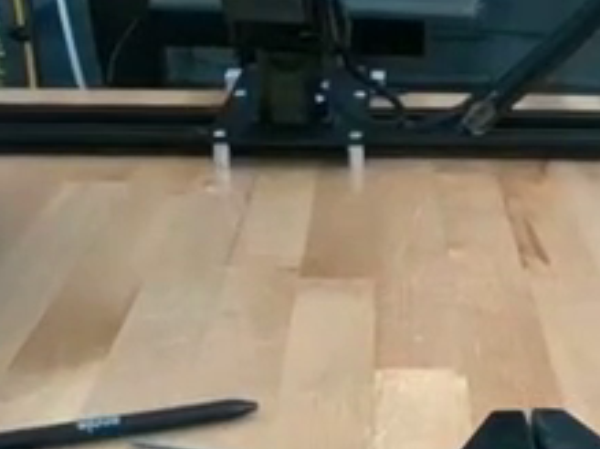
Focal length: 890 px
Please report the distance between the lens and the spot at 26,302. Answer in a sentence.
The camera is separated from the spot at 26,302 by 53.8 centimetres.

Estimate depth: the spot at 231,108. Answer in a sentence.
From the lens, the spot at 231,108 is about 76.1 centimetres away.

What's the depth of the spot at 275,69 in this frame? Answer in a sentence.
The spot at 275,69 is at a depth of 72.8 centimetres.

Which of the spot at 447,420 and the spot at 36,335 is at the greater distance from the camera? Answer in a sentence.
Measured from the camera, the farther of the spot at 447,420 and the spot at 36,335 is the spot at 36,335.

